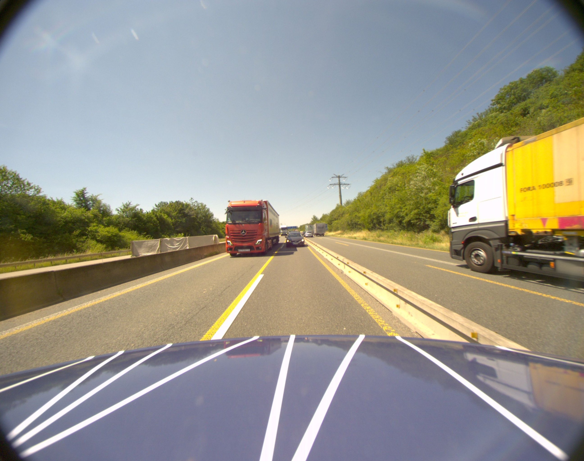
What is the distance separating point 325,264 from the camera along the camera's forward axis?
393 inches

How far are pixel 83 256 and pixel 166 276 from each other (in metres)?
23.8

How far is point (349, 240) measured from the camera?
96.3ft

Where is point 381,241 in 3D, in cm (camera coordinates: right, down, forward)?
(978, 99, 2262)

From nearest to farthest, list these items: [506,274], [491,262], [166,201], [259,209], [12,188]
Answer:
[506,274] → [491,262] → [259,209] → [12,188] → [166,201]

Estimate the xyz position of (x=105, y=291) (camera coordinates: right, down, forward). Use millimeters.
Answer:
(-5797, 1810, 6318)

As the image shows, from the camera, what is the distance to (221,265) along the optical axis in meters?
10.8

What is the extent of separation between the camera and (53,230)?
2629 centimetres

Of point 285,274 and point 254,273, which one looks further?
point 254,273

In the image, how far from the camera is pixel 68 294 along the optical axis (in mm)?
5436

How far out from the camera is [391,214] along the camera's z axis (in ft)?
87.3

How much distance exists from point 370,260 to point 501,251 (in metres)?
5.36

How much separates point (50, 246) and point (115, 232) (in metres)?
6.95

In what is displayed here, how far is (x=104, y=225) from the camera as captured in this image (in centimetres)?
3314

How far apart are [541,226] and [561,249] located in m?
0.62

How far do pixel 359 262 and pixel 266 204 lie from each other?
8177 mm

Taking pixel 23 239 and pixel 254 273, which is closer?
pixel 254 273

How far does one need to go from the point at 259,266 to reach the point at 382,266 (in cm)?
556

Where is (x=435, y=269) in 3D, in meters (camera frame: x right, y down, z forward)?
(5.52, 1.41, 7.95)

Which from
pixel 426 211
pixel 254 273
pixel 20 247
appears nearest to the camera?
pixel 254 273

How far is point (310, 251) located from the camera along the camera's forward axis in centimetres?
1609

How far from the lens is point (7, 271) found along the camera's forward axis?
1728 centimetres

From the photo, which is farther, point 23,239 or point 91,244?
point 91,244
